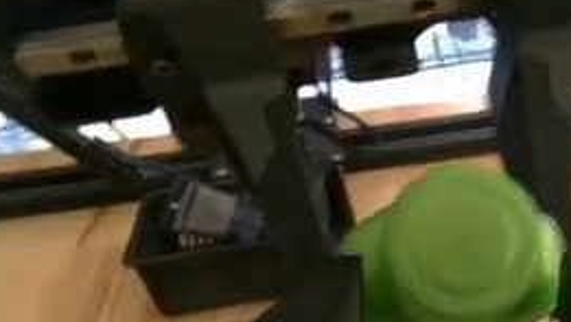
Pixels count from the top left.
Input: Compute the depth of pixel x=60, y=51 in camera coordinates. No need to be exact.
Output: approx. 17 centimeters
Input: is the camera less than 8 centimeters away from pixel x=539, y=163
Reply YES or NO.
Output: NO
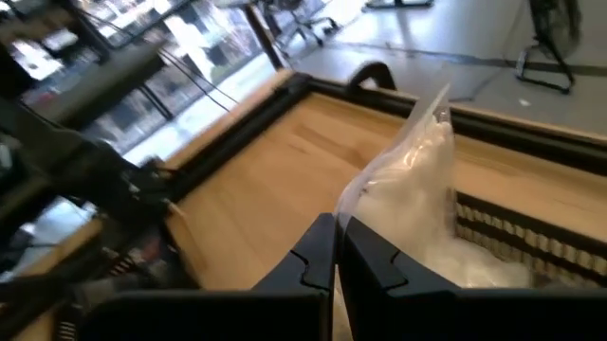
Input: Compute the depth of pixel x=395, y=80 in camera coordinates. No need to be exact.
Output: approx. 203 centimeters
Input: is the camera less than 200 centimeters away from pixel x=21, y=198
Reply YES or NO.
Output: YES
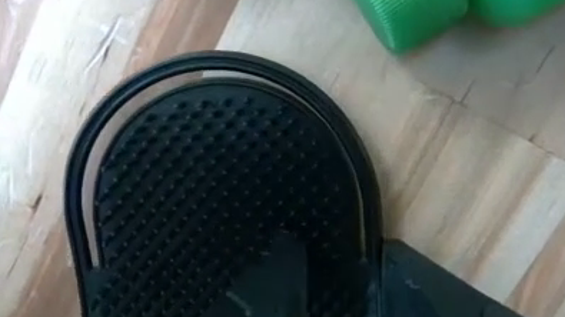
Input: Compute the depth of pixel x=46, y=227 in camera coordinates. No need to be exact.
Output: approx. 12 centimeters
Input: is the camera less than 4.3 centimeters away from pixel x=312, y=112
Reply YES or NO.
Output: NO
